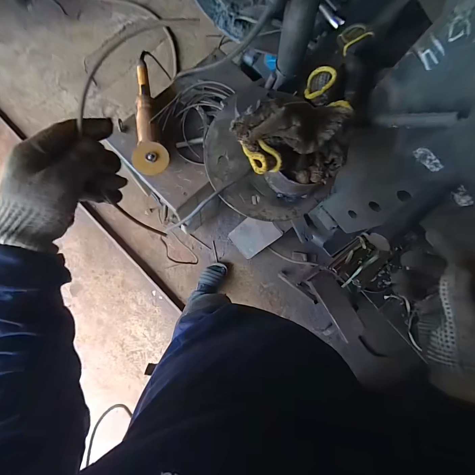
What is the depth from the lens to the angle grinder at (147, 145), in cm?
73.8
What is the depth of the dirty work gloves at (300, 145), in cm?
37.1
